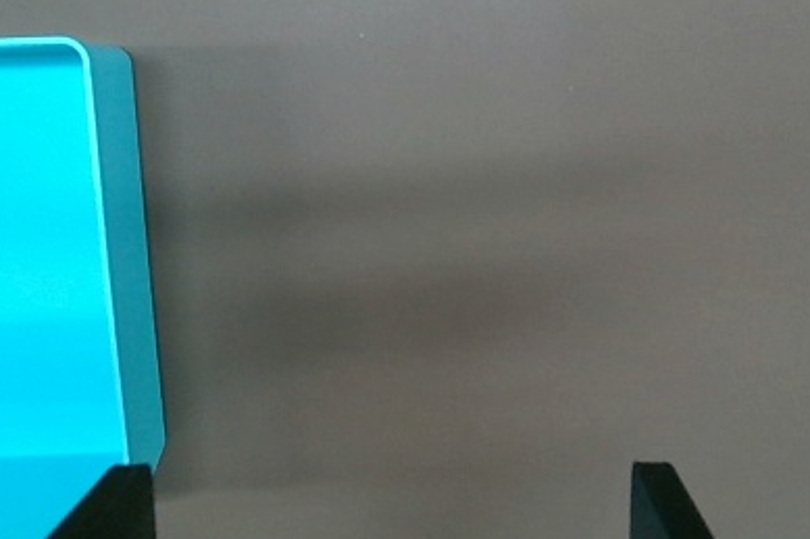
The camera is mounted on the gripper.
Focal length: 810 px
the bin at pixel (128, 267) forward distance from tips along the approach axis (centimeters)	34.8
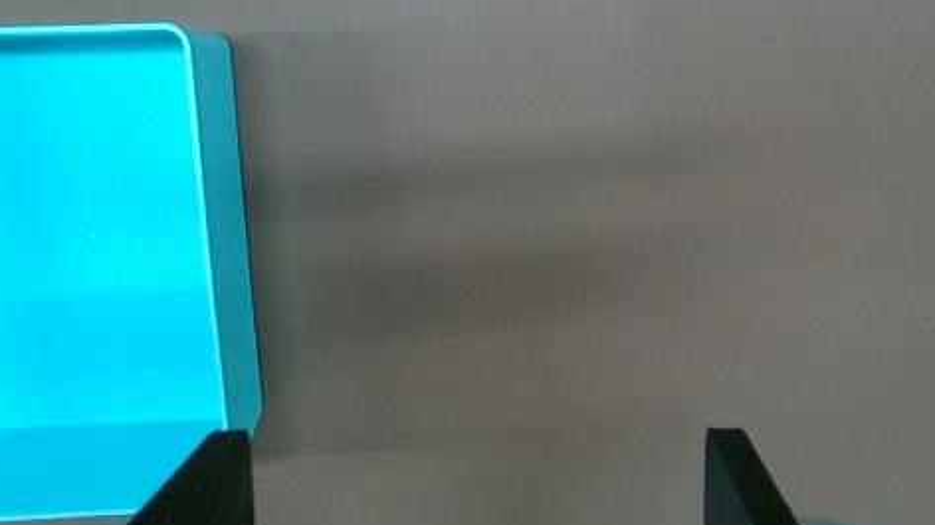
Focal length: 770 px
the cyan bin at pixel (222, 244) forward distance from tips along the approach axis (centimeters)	33.6
